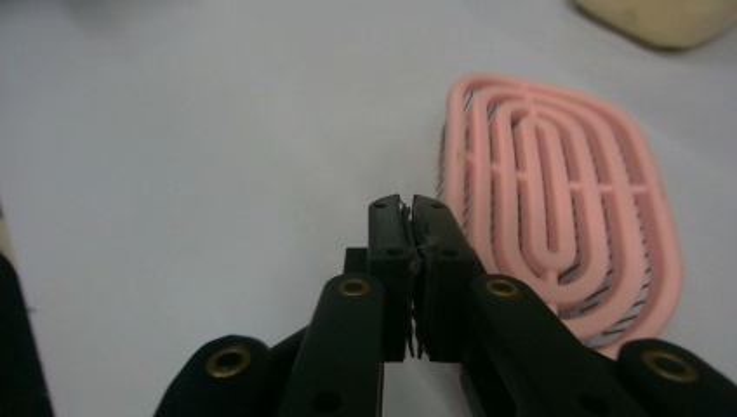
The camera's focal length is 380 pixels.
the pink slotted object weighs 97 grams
<question>Can you tell me which is farther away, the spot at (x=524, y=21) or the spot at (x=289, y=266)?</question>
<answer>The spot at (x=524, y=21).</answer>
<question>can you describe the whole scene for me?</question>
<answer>a black gripper with brass-colored rings at its joints points out over a plain whitish surface. to its right is a pink object with rounded, looping slots and dark stripes showing through the gaps. part of a pale yellowish item peeks in at the top right corner.</answer>
<question>How distant is the spot at (x=289, y=266) from the spot at pixel (x=557, y=218)? [metres]</question>
<answer>0.097 meters.</answer>
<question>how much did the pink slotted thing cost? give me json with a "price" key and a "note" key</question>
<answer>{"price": null, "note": "can't tell the price from the photo"}</answer>
<question>In terms of distance from the camera, does the spot at pixel (x=557, y=218) exceed the spot at (x=270, y=23)? (yes/no)</question>
<answer>No.</answer>
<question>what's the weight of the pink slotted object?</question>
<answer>the pink slotted object weighs 97 grams.</answer>
<question>From where this photo was taken, how far away is the spot at (x=736, y=221)? [metres]</question>
<answer>0.151 meters.</answer>
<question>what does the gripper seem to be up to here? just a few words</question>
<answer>possibly reaching toward a tabletop object</answer>
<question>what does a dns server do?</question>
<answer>turns domain names into ip addresses</answer>
